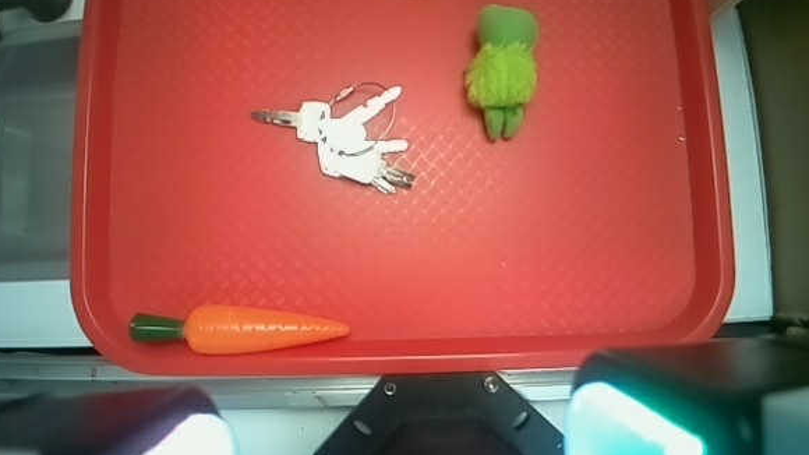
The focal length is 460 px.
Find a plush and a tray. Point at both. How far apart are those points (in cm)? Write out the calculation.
Plush: at (501, 70), depth ≈ 26.6 cm
Tray: at (541, 249), depth ≈ 29.2 cm
Offset across the image ≈ 10.8 cm
Depth offset = 29.2 - 26.6 = 2.6 cm
Distance = sqrt(offset across the image^2 + depth offset^2) = sqrt(10.8^2 + 2.6^2) = 11.1 cm
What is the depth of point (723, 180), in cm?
28.4
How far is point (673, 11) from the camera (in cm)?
30.3
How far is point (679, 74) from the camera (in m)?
0.300
